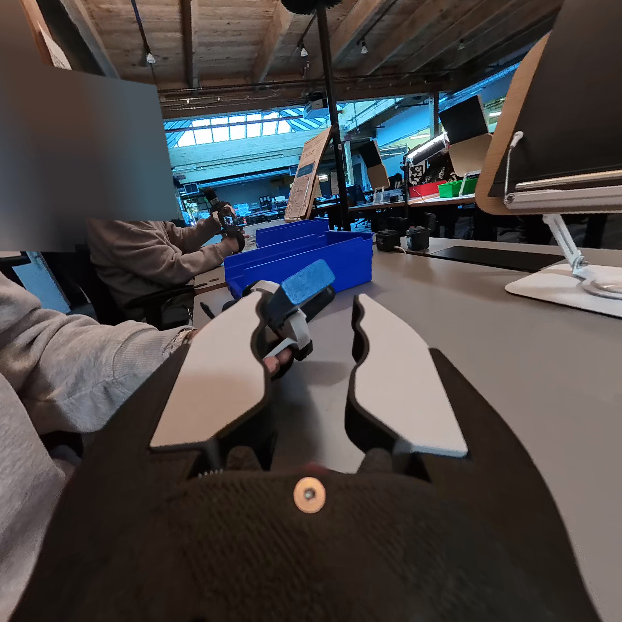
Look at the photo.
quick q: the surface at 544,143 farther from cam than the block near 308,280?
Yes.
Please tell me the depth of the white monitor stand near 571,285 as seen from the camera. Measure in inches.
15.4 in.
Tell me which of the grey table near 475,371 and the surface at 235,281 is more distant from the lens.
The surface at 235,281.
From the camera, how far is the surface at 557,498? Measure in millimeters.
160 mm.
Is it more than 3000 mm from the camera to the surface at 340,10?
Yes.
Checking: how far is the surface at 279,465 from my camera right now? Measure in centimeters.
21.8 cm.
